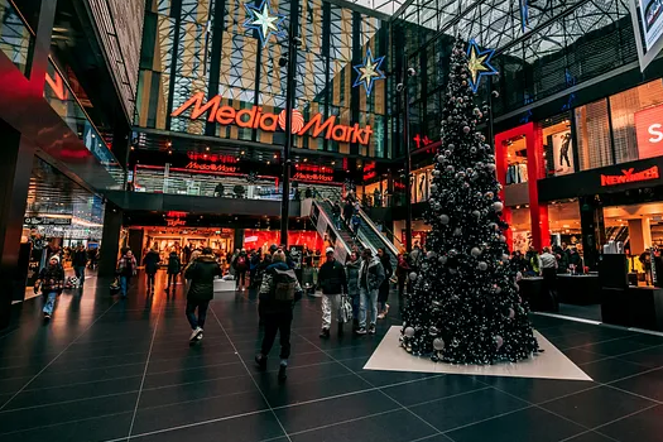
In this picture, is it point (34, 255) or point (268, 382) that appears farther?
point (34, 255)

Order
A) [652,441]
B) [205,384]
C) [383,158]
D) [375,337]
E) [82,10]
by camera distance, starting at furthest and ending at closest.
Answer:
[383,158]
[82,10]
[375,337]
[205,384]
[652,441]

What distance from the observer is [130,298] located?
14106 millimetres

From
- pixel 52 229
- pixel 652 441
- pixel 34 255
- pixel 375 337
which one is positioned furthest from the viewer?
pixel 52 229

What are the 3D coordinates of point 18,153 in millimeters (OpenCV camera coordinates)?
(-5957, -1351, 8212)

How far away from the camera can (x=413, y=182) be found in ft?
103

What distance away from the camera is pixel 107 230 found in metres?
22.9

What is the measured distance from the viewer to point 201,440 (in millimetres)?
3688

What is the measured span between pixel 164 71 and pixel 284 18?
10476 millimetres

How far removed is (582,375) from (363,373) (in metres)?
2.95

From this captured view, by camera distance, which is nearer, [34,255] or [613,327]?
[613,327]

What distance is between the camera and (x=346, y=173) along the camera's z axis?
35.7m

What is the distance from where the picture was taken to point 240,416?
4189 millimetres

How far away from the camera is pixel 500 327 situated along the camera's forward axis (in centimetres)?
587

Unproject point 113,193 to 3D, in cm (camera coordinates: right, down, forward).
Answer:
(-1080, -147, 2098)

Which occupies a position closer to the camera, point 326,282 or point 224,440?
point 224,440

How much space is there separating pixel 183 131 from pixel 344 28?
57.5 feet

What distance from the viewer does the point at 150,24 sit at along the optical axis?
2692 cm

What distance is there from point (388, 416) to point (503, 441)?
1.12 metres

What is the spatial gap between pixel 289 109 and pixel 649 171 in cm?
1375

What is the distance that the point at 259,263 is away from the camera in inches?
642

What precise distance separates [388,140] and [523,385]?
29.3 m

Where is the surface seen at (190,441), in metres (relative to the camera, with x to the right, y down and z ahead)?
(-1.18, 1.88, 3.68)
